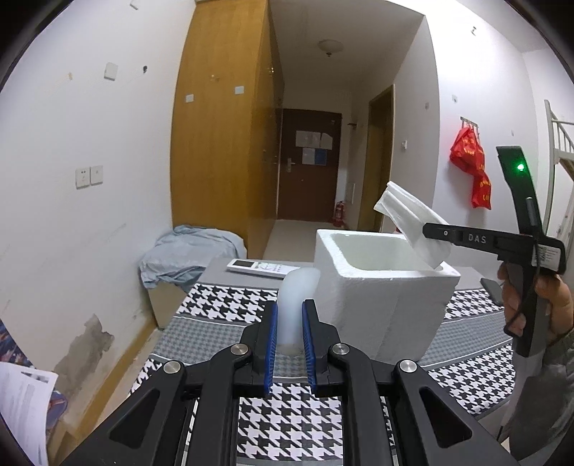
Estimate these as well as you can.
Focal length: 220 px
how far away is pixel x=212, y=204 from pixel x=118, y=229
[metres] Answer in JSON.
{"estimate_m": 0.692}

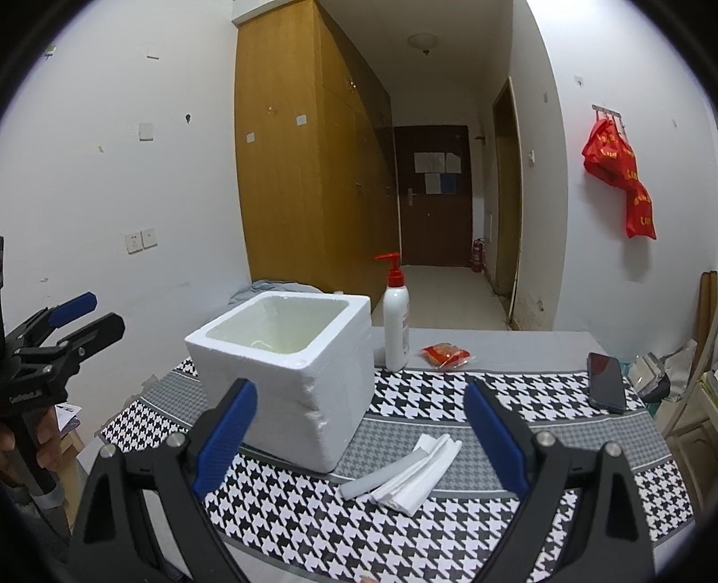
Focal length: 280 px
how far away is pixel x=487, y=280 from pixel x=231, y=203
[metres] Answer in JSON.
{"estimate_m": 2.929}

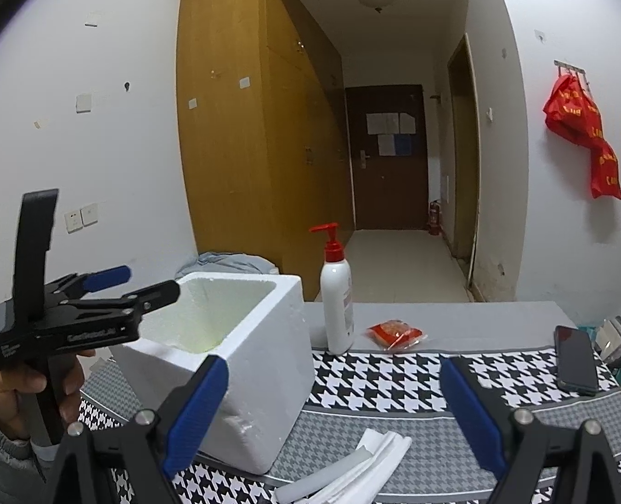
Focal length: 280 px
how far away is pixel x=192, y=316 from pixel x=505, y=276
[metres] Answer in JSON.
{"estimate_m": 1.532}

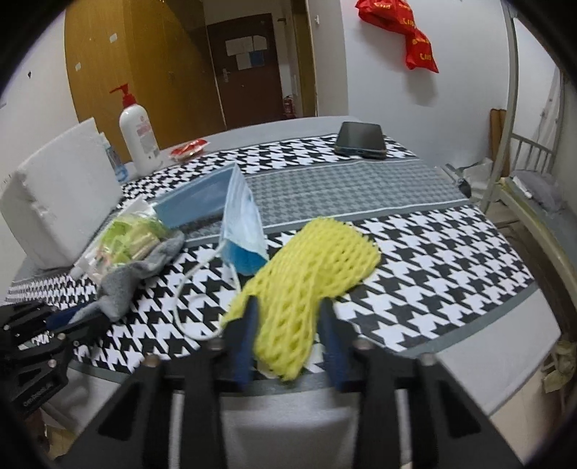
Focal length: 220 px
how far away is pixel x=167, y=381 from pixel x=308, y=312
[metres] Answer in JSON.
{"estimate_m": 0.072}

